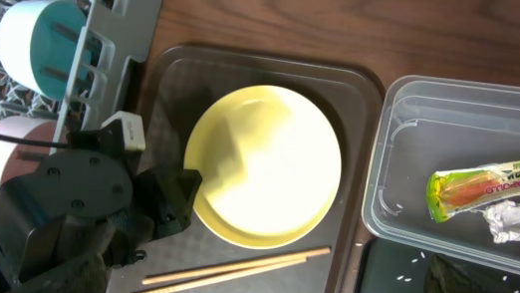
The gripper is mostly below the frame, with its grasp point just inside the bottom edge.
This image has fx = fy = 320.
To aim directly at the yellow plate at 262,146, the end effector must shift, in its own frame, down.
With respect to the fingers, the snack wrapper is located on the right.
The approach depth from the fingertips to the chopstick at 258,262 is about 0.225m.
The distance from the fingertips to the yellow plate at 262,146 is 0.300m.
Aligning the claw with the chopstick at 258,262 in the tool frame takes 0.005m left and 0.194m down.
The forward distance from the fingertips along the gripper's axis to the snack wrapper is 0.198m.
